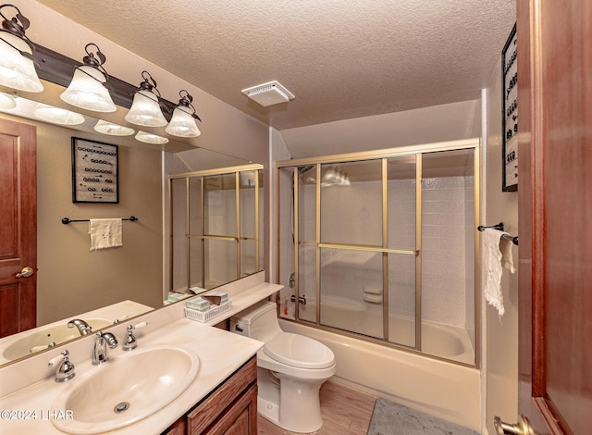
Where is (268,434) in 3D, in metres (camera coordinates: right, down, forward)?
(-0.19, 1.50, 1.70)

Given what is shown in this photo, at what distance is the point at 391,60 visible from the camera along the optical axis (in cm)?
142

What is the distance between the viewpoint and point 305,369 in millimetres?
1636

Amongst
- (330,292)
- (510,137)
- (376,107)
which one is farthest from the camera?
(330,292)

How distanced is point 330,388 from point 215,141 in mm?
2267

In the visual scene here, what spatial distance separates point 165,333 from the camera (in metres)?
1.37

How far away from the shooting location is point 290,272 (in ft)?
9.11

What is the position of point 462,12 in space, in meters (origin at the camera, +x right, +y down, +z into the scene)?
(0.73, -0.89, 1.08)

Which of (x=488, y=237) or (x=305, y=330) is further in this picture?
(x=305, y=330)

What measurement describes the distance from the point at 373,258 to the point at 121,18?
260 centimetres

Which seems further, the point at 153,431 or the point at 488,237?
the point at 488,237

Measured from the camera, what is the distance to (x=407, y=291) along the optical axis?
8.86 ft

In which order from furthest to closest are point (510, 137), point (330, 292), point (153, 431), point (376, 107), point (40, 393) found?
point (330, 292) > point (376, 107) > point (510, 137) > point (40, 393) > point (153, 431)

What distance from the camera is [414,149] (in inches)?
77.5

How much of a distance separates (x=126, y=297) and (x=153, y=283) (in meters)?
0.16

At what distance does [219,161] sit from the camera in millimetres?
1982

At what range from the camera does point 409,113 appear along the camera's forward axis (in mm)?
2088

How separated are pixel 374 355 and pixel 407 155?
1.67 meters

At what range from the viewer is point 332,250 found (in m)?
2.91

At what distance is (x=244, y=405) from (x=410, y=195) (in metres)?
2.43

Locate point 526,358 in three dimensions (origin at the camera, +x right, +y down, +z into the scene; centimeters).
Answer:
(49, 30, 52)

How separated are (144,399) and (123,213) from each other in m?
0.91

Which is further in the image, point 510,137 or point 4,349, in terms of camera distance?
point 510,137
